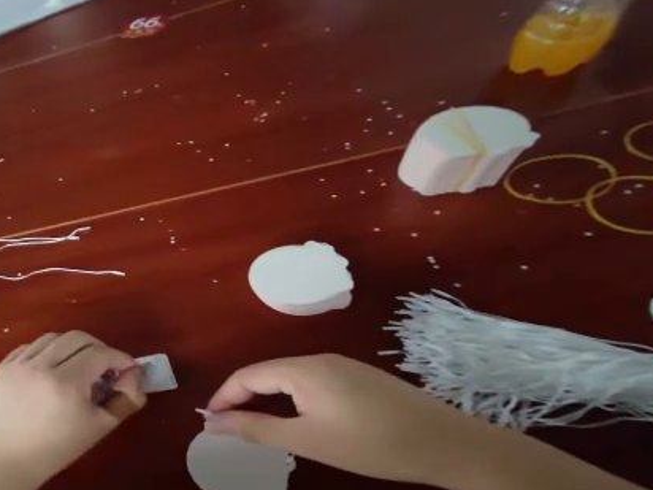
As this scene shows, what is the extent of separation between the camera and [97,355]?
0.989 feet

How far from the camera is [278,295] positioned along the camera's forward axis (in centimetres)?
40.7

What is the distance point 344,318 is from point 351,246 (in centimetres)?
8.6

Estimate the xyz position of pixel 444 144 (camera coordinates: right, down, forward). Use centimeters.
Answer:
(7.6, -9.8, 47.4)

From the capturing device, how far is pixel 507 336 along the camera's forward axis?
41.0 cm

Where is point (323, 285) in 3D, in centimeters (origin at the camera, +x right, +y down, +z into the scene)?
(-0.3, 4.1, 41.5)

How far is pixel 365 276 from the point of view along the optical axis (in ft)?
1.473

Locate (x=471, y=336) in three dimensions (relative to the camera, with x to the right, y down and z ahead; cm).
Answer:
(8.8, 8.4, 40.8)

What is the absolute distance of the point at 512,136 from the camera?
0.476 m

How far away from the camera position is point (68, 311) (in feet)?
1.308

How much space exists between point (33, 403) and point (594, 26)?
0.608 m

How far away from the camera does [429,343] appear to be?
0.406m

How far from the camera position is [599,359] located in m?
0.404

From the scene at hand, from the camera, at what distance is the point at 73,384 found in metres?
0.264

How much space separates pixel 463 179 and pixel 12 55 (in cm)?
71.2
